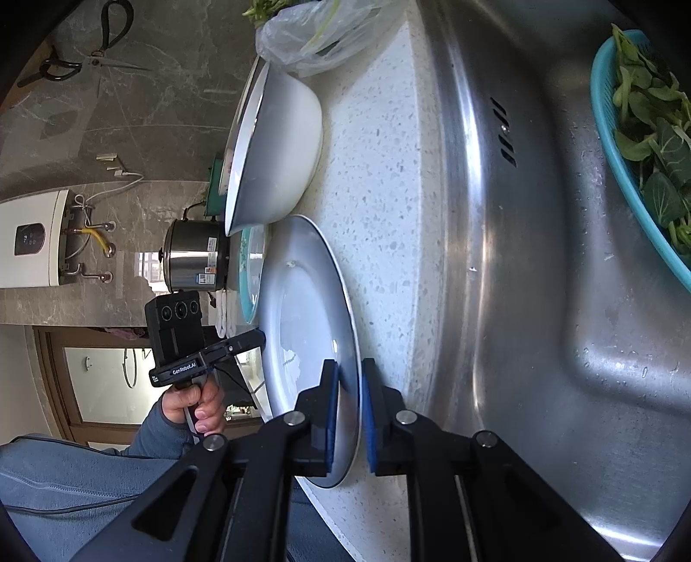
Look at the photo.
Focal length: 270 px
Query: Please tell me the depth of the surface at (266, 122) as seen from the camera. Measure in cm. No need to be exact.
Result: 11 centimetres.
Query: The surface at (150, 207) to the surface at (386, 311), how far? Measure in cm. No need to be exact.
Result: 100 centimetres.
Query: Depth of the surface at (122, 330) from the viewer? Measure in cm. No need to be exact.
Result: 82 centimetres.
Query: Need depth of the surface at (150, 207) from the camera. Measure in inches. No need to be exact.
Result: 28 inches.
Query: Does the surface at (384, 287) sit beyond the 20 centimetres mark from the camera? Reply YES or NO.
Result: NO.
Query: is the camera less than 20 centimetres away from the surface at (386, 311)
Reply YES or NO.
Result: YES.
